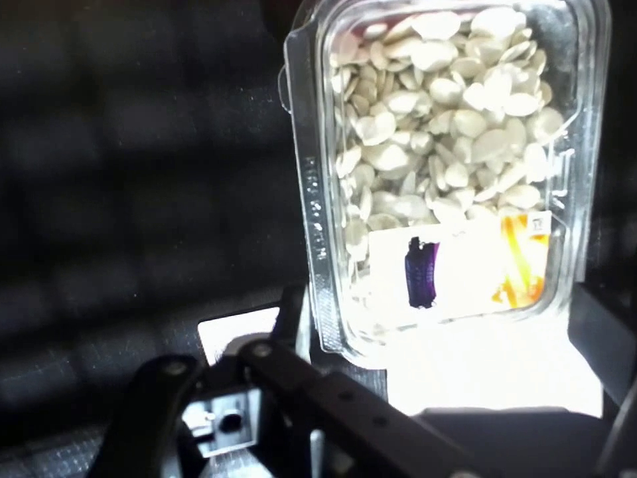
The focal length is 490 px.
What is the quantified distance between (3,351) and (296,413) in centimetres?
28.0

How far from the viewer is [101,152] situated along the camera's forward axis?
27.0 centimetres

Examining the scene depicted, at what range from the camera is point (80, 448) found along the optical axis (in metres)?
0.332

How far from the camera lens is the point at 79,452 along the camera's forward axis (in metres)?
0.334

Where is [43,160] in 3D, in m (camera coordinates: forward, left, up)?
(0.268, 0.145, 0.041)

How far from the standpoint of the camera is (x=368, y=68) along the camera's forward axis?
0.240 metres

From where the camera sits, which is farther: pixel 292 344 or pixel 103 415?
pixel 103 415

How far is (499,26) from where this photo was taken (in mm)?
223

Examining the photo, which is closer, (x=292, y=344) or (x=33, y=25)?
(x=292, y=344)

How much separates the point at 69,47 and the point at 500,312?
265 mm

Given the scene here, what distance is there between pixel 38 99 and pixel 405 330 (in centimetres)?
22.7

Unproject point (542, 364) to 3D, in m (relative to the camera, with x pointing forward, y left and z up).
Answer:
(0.350, -0.166, -0.093)

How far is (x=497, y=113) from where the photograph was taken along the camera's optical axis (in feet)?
0.757

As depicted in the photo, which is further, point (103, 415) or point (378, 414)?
point (103, 415)

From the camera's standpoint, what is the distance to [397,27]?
22.4 centimetres

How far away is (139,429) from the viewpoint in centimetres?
9.1

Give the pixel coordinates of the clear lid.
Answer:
(460, 266)

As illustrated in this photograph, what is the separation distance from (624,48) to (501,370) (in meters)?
0.225
